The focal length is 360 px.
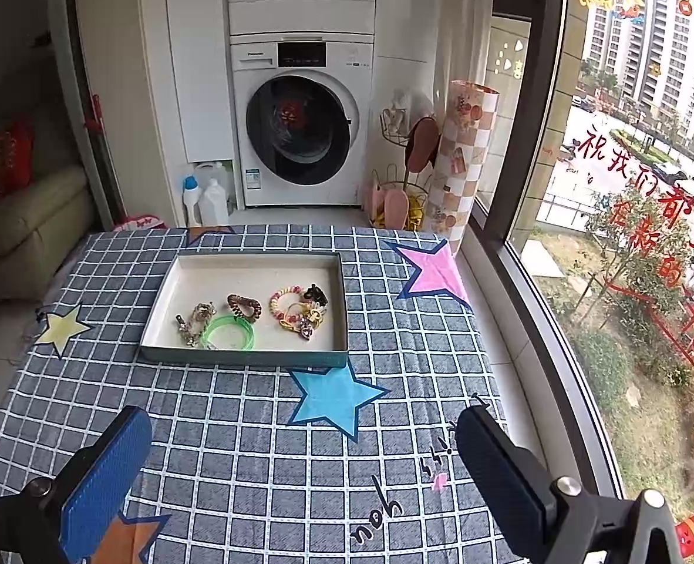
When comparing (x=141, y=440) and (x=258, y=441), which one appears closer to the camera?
(x=141, y=440)

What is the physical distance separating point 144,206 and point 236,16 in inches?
35.38

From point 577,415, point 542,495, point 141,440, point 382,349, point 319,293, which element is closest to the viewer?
point 542,495

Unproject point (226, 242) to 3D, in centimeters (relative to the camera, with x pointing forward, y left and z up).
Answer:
(67.6, 23.2, 7.9)

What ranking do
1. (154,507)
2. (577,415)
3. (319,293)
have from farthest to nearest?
(577,415), (319,293), (154,507)

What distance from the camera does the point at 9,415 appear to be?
1.112 feet

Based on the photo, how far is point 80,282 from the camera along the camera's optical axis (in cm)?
56.6

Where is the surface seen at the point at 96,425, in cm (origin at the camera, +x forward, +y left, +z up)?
(37.0, 33.1, -19.0)

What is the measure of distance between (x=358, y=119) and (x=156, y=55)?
90.0 cm

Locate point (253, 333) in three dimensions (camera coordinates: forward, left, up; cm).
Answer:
(51.2, 13.5, -7.6)

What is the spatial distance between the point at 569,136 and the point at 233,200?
5.009 feet

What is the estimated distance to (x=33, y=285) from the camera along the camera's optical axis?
1033 mm

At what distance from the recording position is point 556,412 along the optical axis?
0.936 m

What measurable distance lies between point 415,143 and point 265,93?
2.114ft

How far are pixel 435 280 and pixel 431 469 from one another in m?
0.343

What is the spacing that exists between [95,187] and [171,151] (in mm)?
382

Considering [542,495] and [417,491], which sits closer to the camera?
[542,495]

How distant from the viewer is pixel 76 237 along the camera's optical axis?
124.0 cm

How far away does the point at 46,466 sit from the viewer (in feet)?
1.004

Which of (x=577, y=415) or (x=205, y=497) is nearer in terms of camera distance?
(x=205, y=497)

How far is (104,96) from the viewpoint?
0.991m

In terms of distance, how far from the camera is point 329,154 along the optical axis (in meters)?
1.432

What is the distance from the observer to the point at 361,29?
123.0 cm
